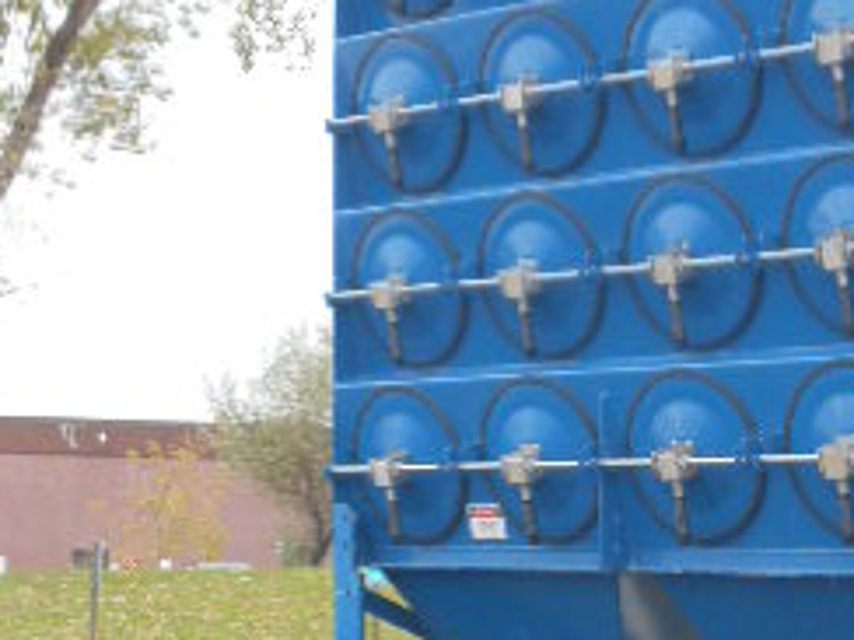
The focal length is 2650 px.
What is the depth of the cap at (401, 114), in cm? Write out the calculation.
Edge pixels: (406, 34), (405, 195)
True span ≈ 39.5 cm
Apparent span = √((406 − 405)² + (195 − 34)²) = 161 px
Distance = focal length × true span / apparent span = 2650 × 39.5 / 161 = 650.2 cm
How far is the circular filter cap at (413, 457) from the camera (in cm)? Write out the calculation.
Edge pixels: (406, 387), (406, 546)
True span ≈ 38.7 cm
Apparent span = 546 − 387 = 159 px
Distance = focal length × true span / apparent span = 2650 × 38.7 / 159 = 645.0 cm
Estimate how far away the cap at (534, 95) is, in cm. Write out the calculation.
Edge pixels: (541, 14), (541, 176)
True span ≈ 37.8 cm
Apparent span = 176 − 14 = 162 px
Distance = focal length × true span / apparent span = 2650 × 37.8 / 162 = 618.3 cm
